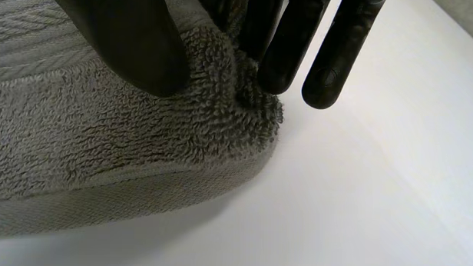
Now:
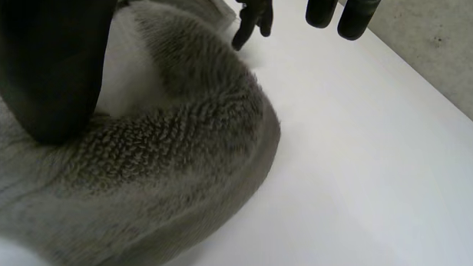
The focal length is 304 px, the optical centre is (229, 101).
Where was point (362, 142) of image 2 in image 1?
[426, 118]
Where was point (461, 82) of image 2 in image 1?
out of view
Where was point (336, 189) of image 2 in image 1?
[399, 164]
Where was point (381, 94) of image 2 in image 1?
[446, 69]
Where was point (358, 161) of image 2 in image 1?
[422, 137]
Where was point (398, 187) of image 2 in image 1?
[467, 170]
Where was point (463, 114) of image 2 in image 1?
out of view
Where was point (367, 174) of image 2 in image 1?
[432, 152]
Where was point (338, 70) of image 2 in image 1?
[400, 40]
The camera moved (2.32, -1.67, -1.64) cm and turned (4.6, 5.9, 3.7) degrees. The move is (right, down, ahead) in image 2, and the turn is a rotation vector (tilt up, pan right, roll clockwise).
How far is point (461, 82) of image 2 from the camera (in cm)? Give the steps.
Same point in image 1: out of view, so can't triangulate
Estimated depth: about 63.4 cm
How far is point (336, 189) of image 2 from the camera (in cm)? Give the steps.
Same point in image 1: (399, 164)
Lens distortion: small
Without the rotation = (399, 164) rotated by (-4.6, -5.9, -3.7) degrees = (367, 176)
Parallax in x = 367 - 336 = 31 px
Pixels from centre = 367 - 229 = 138 px
Depth = (focal length * move right - pixels from centre * move ahead) / parallax = (304 * 2.32 - 138 * (-1.64)) / 31 = (705.28 - (-226.32)) / 31 = 931.6 / 31 = 30.1 cm
